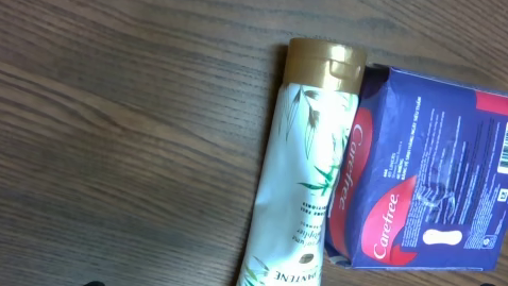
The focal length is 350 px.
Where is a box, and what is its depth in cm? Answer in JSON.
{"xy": [420, 209], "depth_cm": 21.0}
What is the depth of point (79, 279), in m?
0.227
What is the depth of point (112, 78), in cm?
20.7
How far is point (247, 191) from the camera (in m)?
0.242
